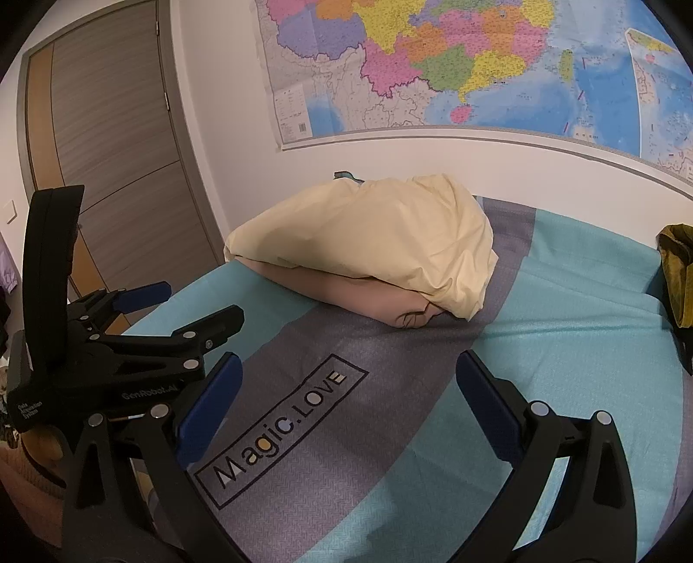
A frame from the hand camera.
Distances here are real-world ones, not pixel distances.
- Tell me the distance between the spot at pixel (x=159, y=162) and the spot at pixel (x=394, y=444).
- The vector from the spot at pixel (x=159, y=162) to the spot at pixel (x=394, y=444) has a length of 127.3 cm.
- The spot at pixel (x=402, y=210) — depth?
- Seen from the camera, the spot at pixel (x=402, y=210) lies at a depth of 27.2 cm.
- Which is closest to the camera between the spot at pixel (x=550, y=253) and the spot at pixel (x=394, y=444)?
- Between the spot at pixel (x=394, y=444) and the spot at pixel (x=550, y=253), the nearer to the camera turns out to be the spot at pixel (x=394, y=444).
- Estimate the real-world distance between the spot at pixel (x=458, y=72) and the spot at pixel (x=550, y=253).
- The vector from the spot at pixel (x=458, y=72) to the spot at pixel (x=550, y=253) has a length of 28.4 cm.
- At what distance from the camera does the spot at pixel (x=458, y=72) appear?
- In camera coordinates, the spot at pixel (x=458, y=72) has a depth of 26.3 cm.
